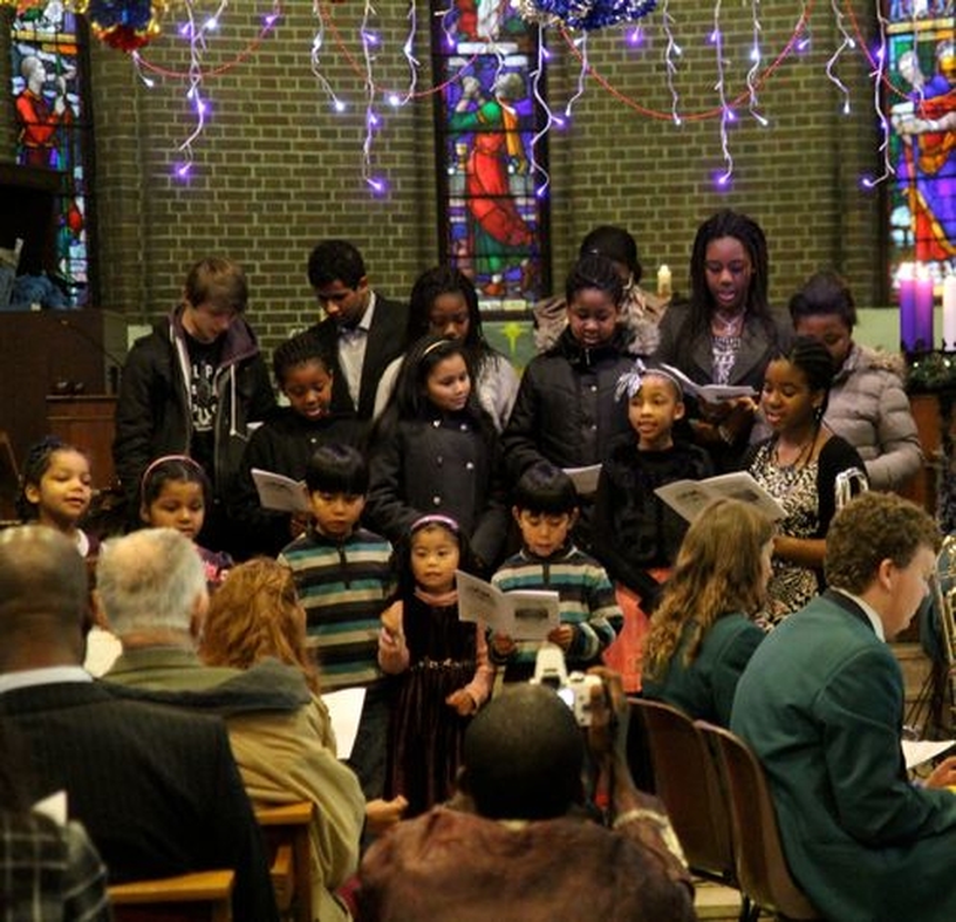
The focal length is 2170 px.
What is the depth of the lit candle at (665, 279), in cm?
1035.2
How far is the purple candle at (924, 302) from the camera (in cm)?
943.0
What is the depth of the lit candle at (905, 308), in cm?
940.6
